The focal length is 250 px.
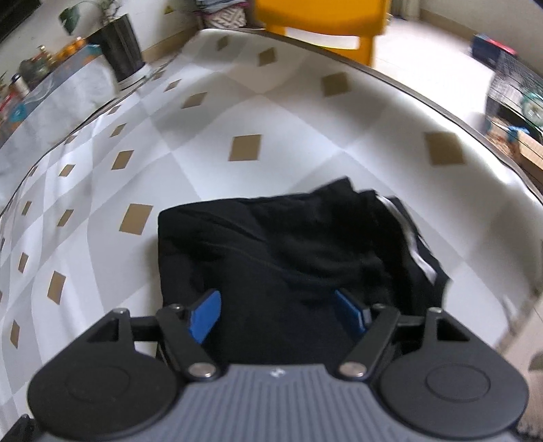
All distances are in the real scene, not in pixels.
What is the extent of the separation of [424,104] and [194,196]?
31.6 cm

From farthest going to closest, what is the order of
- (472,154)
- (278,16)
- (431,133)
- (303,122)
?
(278,16), (303,122), (431,133), (472,154)

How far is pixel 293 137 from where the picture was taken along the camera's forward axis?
31.8 cm

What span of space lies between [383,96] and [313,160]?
0.449 feet

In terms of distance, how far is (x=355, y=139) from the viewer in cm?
29.0

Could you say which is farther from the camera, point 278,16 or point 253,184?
point 278,16

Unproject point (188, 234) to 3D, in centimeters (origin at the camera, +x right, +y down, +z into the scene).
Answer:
(-7.9, 1.2, 23.4)

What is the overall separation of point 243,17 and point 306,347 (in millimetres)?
1861

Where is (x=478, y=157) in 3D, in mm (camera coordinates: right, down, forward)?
(229, -75, 209)

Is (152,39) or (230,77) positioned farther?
(152,39)

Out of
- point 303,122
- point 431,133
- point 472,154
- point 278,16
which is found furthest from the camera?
point 278,16

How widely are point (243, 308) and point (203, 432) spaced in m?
0.17

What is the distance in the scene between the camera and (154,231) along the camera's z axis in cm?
28.0

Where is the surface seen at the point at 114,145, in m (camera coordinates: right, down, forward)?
(-0.345, -0.171, 0.467)

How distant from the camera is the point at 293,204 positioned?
0.25 meters

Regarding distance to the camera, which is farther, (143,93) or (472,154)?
(143,93)

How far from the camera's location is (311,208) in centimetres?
24.0

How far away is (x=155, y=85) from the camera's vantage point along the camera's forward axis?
59.3 cm

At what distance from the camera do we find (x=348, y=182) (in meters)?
0.24

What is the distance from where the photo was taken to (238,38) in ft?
1.60

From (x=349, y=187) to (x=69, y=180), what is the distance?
0.60 metres

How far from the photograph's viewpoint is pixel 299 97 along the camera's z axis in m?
0.35

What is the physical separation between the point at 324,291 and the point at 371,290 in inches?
1.57
